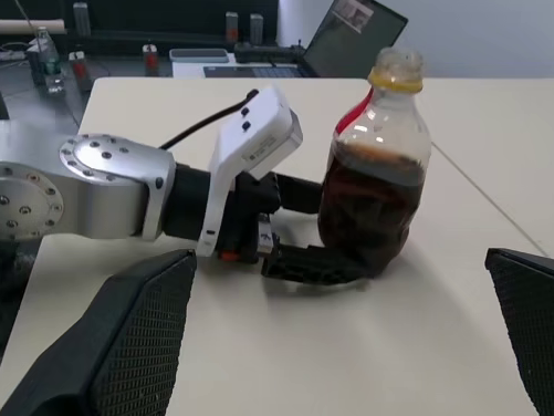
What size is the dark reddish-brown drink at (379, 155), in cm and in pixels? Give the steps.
Physical span: about 14.1 cm
Endpoints: (356, 260), (402, 51)
Span in pixels = sqrt((402 - 356)^2 + (260 - 51)^2) = 214 px
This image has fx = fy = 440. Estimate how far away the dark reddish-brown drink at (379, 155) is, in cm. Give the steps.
Depth = focal length * physical span / span in pixels = 440 * 14.1 / 214 = 29.0 cm
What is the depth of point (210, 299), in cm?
29.6
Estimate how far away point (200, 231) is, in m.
0.29
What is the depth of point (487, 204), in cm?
43.3
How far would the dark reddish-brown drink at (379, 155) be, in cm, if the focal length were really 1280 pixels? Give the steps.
Depth = focal length * physical span / span in pixels = 1280 * 14.1 / 214 = 84.3 cm
